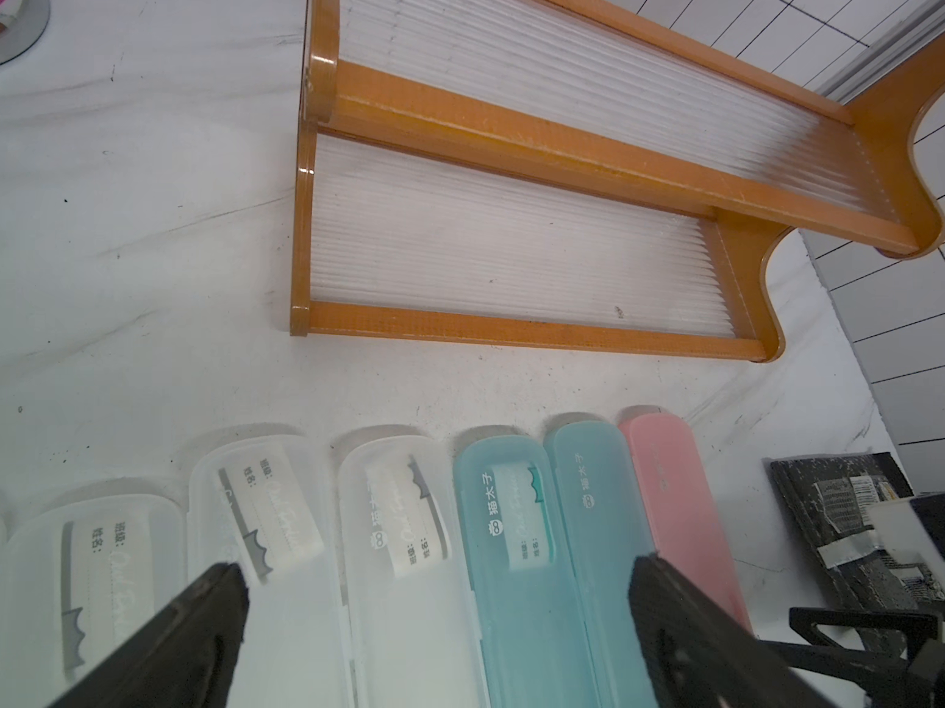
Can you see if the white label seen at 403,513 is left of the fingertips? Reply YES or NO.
YES
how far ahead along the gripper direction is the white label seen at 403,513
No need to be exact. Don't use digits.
Thirteen centimetres
